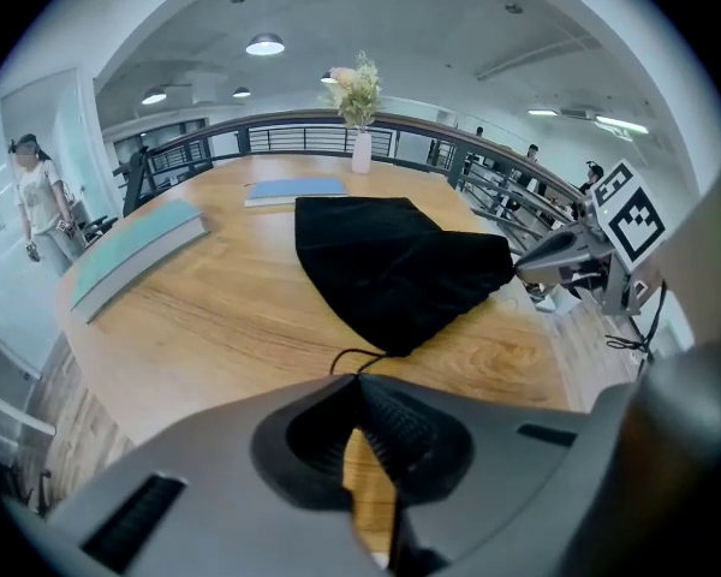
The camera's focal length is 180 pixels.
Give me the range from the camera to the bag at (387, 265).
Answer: Maybe 0.198 m.
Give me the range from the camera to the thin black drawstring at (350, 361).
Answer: Maybe 0.136 m.
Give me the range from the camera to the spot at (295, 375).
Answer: Maybe 0.122 m.
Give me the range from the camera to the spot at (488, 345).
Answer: Maybe 0.158 m.
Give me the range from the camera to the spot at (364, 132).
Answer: Maybe 0.435 m.
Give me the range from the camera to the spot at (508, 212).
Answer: Maybe 2.116 m.
